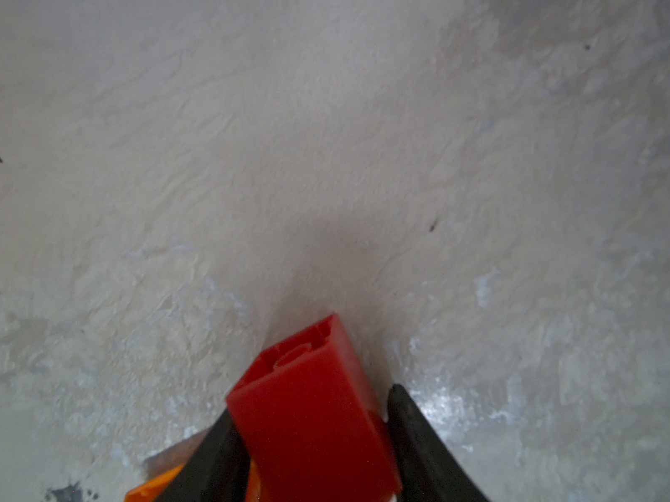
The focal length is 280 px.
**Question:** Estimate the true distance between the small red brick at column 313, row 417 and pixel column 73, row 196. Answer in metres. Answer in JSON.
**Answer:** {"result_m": 0.114}

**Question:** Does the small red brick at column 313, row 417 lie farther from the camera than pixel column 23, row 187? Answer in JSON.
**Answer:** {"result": false}

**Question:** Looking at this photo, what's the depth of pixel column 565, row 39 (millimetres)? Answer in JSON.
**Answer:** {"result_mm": 97}

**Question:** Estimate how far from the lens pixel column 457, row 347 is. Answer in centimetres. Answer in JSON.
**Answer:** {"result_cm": 10.2}

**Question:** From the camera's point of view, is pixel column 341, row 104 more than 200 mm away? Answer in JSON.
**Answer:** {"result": false}

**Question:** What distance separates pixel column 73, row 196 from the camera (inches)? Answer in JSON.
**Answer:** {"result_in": 4.0}

